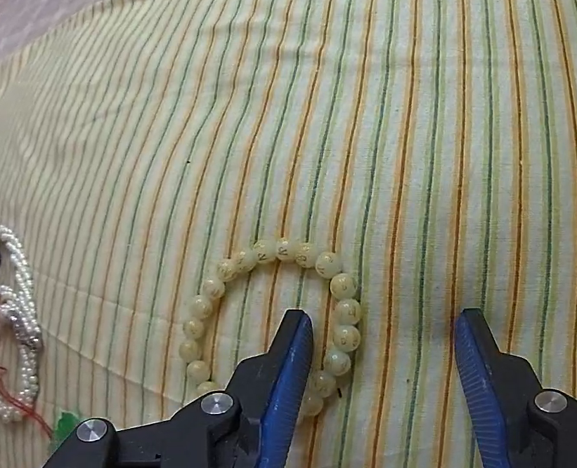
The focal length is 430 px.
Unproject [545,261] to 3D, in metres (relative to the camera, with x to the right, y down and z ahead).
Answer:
(0.070, 0.008, 0.104)

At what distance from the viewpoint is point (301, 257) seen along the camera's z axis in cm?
13.2

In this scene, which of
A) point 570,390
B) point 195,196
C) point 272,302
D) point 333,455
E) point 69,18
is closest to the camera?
point 570,390

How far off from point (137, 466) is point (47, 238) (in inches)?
6.14

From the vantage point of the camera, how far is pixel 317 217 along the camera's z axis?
136mm

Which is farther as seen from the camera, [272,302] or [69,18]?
[69,18]

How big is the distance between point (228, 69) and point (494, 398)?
0.522ft

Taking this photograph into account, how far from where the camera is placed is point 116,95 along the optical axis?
20.4 cm

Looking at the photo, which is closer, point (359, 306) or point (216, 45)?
point (359, 306)

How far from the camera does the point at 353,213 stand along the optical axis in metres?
0.13

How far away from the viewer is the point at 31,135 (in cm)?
23.0

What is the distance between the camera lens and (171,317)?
148 millimetres

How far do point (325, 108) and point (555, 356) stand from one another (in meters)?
0.11

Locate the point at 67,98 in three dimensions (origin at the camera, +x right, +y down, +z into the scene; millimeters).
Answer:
(-135, -75, 224)

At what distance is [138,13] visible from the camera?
0.738 feet

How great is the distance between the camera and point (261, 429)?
0.08 m

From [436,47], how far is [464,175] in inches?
2.09

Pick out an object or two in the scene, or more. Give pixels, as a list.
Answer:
- pale yellow bead bracelet (280, 304)
- green bead (65, 423)
